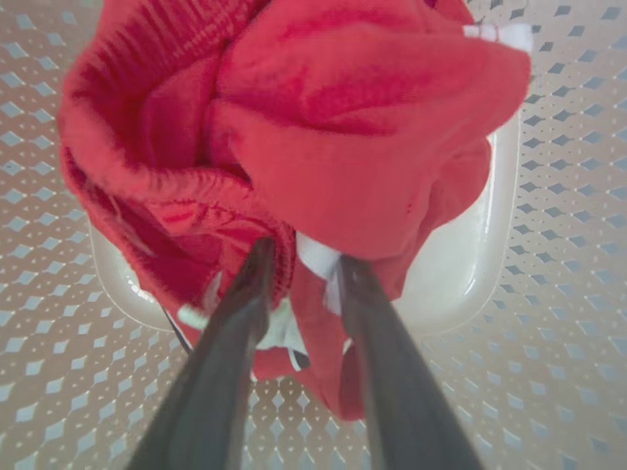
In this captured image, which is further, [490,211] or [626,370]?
[490,211]

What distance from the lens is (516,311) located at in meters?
0.188

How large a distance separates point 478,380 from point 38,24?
277 mm

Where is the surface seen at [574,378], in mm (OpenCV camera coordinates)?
(120, 66, 144)

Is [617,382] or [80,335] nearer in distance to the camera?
[617,382]

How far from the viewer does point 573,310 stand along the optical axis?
0.512ft

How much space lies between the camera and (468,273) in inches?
8.63

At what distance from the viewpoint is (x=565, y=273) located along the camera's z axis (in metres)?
0.162

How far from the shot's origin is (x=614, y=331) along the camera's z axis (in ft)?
0.441

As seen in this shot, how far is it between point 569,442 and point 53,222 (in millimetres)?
261

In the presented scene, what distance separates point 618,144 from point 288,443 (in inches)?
7.94

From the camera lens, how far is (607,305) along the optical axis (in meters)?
0.140

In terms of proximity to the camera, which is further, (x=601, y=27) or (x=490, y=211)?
(x=490, y=211)

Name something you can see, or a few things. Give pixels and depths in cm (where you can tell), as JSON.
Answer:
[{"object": "clothes", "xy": [321, 130]}, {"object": "perforated basket wall", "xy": [616, 196], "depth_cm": 14.0}]

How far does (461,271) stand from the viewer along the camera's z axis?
0.721 feet

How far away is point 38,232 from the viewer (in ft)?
0.508

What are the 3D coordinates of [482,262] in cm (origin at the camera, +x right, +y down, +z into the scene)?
(11.3, 1.8, 21.5)

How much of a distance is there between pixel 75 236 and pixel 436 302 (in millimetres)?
227
